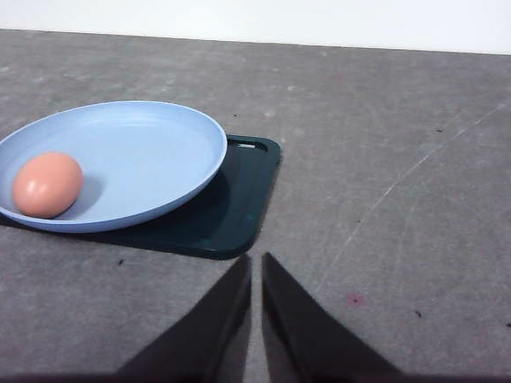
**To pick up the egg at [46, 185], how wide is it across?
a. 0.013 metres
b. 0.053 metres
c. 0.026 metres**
b. 0.053 metres

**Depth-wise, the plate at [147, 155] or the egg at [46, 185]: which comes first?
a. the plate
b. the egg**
b. the egg

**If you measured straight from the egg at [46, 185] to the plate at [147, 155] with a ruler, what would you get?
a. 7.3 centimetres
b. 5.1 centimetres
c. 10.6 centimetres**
c. 10.6 centimetres

